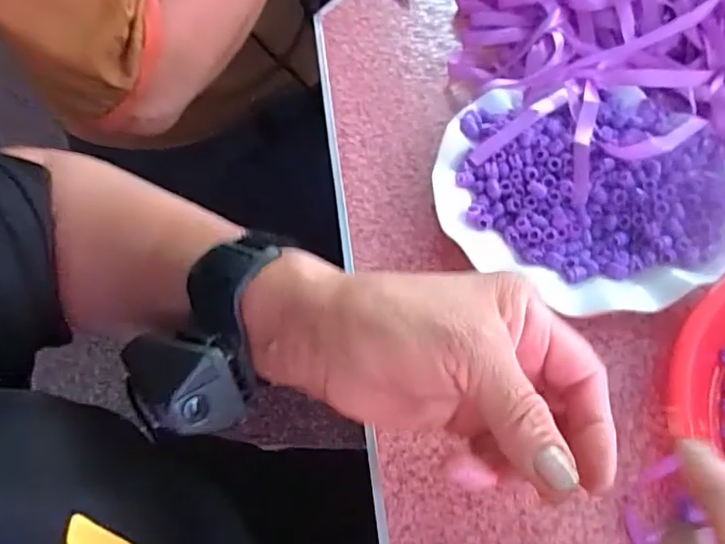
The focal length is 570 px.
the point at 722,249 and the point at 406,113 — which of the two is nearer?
the point at 722,249

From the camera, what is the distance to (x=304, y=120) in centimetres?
65.9

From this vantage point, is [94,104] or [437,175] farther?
[94,104]

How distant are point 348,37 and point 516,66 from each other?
13.8 cm

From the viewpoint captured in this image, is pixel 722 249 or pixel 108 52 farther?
pixel 108 52

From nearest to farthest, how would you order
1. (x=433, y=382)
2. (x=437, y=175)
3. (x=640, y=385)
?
1. (x=433, y=382)
2. (x=640, y=385)
3. (x=437, y=175)

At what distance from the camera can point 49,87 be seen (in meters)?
0.461

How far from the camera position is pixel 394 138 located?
0.413m

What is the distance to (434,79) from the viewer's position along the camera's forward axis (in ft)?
1.463

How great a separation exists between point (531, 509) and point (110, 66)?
393mm

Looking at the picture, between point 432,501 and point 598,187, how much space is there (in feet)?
0.694

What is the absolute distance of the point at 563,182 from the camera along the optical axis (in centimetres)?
33.9

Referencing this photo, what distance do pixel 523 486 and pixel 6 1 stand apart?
452mm

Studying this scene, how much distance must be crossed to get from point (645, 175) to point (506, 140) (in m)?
0.089

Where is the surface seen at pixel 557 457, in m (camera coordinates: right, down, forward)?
(0.071, 0.067, 0.191)

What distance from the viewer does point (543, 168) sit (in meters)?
0.346

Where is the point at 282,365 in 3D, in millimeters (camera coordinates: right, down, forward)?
(-32, 41, 244)

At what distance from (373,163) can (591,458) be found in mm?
259

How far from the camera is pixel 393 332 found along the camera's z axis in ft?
0.667

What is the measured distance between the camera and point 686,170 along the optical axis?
332mm

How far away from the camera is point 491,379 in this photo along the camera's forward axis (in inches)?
7.64

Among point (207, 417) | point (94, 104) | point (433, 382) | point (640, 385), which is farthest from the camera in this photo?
point (94, 104)

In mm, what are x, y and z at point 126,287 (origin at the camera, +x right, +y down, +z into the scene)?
(-113, 10, 300)
